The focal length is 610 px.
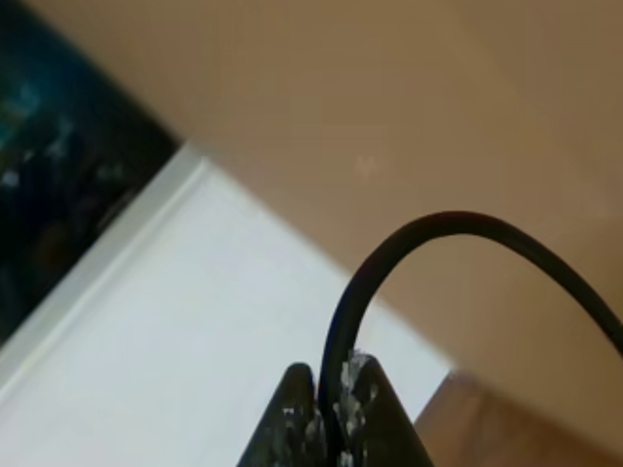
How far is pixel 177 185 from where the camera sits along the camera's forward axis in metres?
0.559

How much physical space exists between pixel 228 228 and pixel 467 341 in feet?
0.810

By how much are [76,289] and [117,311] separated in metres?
0.041

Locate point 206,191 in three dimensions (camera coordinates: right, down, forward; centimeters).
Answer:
(-9.8, -4.0, 57.1)

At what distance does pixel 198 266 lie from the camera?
578 mm

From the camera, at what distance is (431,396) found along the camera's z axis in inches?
27.36

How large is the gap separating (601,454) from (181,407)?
369 millimetres

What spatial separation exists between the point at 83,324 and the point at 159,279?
7.4 centimetres

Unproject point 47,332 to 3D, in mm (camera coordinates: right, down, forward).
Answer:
(-226, 84, 530)

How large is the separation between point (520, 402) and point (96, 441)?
1.306 ft

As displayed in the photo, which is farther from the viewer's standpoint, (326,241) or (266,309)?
(266,309)

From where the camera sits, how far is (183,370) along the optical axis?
0.583 meters

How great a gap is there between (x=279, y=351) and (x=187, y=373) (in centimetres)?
9.4

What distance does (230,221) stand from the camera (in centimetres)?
58.4

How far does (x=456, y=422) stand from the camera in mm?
644

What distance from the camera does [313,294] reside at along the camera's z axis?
630 millimetres

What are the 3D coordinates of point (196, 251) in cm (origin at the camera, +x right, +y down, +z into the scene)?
(-10.7, 1.6, 57.5)

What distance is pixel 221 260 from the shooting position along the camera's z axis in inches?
23.06

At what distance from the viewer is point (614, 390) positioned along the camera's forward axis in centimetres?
41.9
